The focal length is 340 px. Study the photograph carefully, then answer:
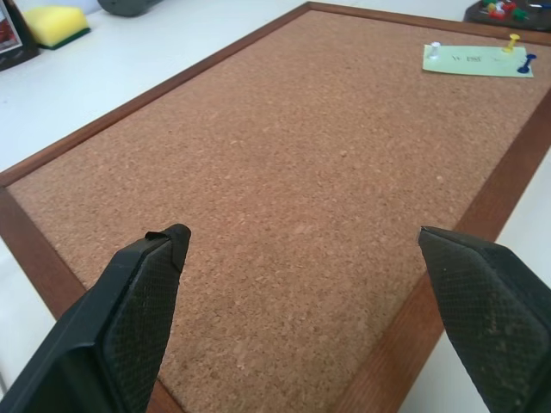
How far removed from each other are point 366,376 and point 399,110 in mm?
180

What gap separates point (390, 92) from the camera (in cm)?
25.5

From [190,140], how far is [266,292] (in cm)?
13.9

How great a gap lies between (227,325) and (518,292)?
112mm

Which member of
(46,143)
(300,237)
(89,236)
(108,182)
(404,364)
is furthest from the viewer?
(46,143)

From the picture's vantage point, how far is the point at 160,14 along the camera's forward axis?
49.9 centimetres

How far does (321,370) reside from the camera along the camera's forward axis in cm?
13.0

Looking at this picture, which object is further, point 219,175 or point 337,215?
point 219,175

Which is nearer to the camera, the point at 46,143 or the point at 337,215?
the point at 337,215

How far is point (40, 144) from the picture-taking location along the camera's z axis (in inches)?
11.50

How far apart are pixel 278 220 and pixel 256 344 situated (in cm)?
6.7

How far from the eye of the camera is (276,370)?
13.2 cm

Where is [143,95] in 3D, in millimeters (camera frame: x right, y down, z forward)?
(-121, -103, 308)

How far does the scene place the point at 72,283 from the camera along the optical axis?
17.4 cm

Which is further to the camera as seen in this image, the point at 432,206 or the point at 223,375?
the point at 432,206

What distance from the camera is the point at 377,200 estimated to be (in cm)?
18.5

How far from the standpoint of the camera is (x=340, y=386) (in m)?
0.12

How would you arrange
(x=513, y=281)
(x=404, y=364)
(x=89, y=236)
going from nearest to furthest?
(x=513, y=281) → (x=404, y=364) → (x=89, y=236)

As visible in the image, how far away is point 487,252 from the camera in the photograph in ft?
0.24

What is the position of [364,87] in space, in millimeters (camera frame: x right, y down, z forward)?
(69, -95, 265)

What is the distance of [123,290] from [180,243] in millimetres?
34

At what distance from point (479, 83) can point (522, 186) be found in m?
0.11

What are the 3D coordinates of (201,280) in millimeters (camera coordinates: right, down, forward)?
(-36, 35, 164)
